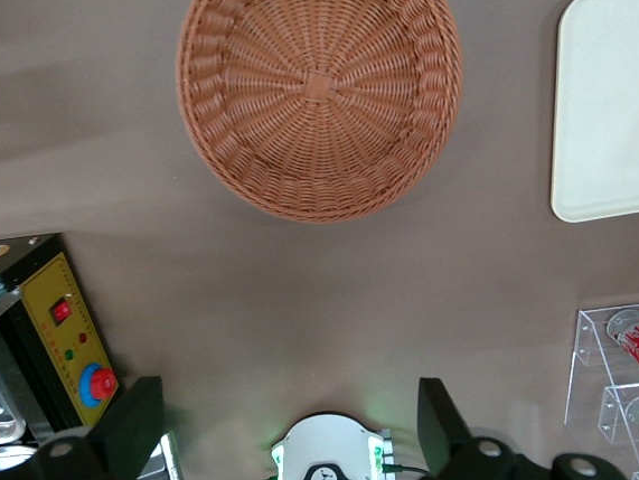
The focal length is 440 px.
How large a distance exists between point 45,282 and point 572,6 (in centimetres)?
67.7

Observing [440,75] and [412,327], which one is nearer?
[440,75]

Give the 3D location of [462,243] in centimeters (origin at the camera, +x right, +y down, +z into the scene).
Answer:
(19.2, 0.5, 57.8)

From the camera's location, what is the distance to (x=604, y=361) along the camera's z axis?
64.8 cm

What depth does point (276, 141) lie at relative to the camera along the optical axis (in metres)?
0.51

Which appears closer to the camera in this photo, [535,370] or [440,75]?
[440,75]

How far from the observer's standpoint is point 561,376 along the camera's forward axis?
2.197ft

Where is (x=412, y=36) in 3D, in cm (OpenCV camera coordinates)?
(9.8, -21.6, 45.9)

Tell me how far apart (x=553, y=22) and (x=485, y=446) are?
0.51 meters

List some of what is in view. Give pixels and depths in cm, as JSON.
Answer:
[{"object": "red button", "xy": [103, 384], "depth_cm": 61.6}, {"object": "empty basket", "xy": [320, 83], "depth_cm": 48.5}, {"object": "tray", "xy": [626, 105], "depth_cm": 50.2}]

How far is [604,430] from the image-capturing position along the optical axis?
2.317 ft

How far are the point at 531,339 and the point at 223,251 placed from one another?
0.47m

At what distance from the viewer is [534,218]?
562mm

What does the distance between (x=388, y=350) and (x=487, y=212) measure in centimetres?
25.1

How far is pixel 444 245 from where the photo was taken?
0.58 m

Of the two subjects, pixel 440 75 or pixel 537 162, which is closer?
pixel 440 75

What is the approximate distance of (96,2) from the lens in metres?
0.47

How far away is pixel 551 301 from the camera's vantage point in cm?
61.4
